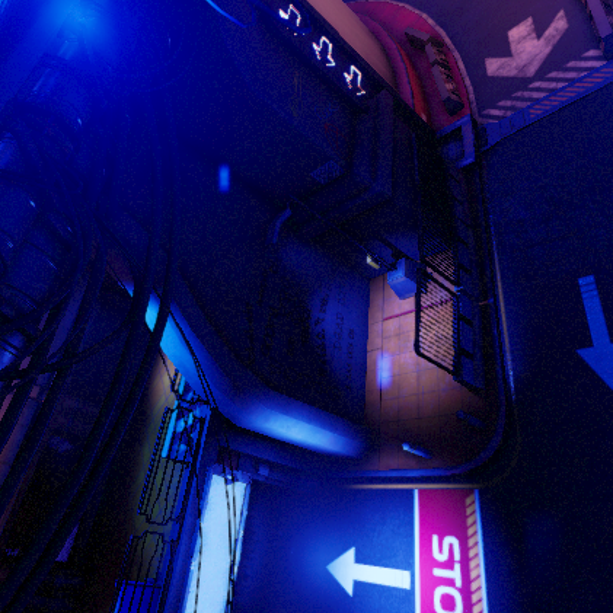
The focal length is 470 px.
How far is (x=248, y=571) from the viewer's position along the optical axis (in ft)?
46.2

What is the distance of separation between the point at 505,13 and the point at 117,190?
18529 millimetres

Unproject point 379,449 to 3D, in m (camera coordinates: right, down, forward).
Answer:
(2.15, 4.20, 14.60)

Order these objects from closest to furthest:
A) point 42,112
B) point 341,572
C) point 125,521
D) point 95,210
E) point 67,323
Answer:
point 42,112
point 95,210
point 341,572
point 125,521
point 67,323

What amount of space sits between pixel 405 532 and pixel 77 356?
10204 millimetres

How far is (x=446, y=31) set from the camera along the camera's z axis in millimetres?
20979

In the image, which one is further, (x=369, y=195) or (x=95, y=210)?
(x=369, y=195)

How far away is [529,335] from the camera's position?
12683mm

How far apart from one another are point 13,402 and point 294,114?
31.5 ft

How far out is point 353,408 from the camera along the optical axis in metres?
15.2

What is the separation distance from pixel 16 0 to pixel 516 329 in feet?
41.9

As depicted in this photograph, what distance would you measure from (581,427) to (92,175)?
451 inches

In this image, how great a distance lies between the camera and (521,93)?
16073 mm

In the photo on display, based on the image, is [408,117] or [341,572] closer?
[341,572]

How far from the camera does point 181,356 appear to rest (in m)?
11.8

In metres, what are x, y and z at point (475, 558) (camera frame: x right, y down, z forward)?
(3.92, 5.81, 11.69)

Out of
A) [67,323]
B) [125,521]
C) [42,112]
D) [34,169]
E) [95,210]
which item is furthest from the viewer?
[67,323]

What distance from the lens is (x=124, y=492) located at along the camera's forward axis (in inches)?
631

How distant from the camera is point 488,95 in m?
17.3

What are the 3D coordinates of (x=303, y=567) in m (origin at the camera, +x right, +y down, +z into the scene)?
(-0.13, 7.92, 15.25)

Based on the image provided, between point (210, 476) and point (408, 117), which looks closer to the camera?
point (210, 476)

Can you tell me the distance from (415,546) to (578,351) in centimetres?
646

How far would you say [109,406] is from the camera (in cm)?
657
